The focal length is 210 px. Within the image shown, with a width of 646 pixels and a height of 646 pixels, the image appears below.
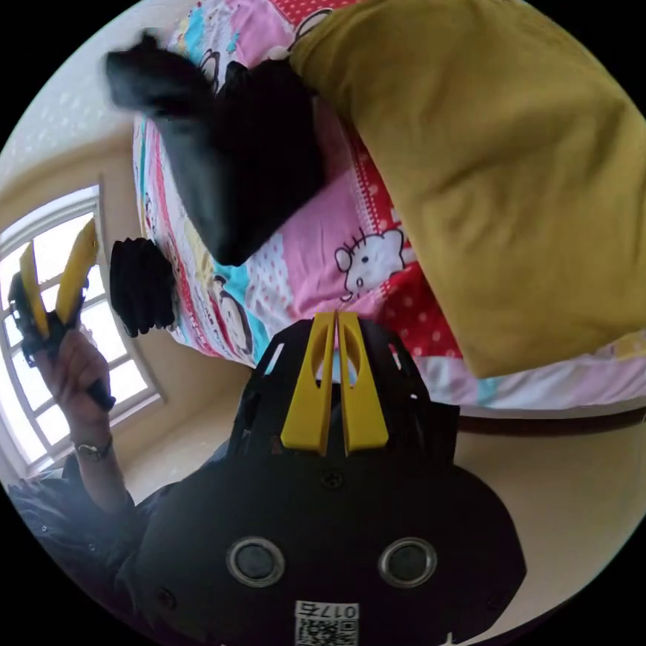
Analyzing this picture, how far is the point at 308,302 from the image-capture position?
220 millimetres

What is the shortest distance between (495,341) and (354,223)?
0.443ft

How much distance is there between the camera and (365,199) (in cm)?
14.3

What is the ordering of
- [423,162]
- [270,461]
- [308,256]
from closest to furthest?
[270,461]
[423,162]
[308,256]

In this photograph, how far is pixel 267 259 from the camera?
247mm

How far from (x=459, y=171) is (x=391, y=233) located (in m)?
0.071

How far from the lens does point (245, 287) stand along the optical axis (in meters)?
0.311

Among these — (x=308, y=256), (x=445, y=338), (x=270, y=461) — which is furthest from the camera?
(x=308, y=256)

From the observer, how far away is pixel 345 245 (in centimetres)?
17.0

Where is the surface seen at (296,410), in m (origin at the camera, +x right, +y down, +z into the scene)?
(-0.009, 0.030, 0.068)

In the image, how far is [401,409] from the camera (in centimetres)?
6.7

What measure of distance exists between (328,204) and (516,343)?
175 mm

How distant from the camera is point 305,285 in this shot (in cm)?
21.8

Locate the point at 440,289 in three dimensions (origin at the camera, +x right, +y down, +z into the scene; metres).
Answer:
(0.076, -0.022, 0.122)

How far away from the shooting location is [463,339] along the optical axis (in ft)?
0.396

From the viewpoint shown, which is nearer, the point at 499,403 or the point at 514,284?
the point at 514,284

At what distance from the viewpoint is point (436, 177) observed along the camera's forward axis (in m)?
0.085

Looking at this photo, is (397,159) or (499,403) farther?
(499,403)

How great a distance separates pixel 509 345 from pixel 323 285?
162 millimetres

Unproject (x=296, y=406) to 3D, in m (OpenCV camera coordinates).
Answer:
(-0.009, 0.029, 0.069)

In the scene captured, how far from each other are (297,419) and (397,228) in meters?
0.141
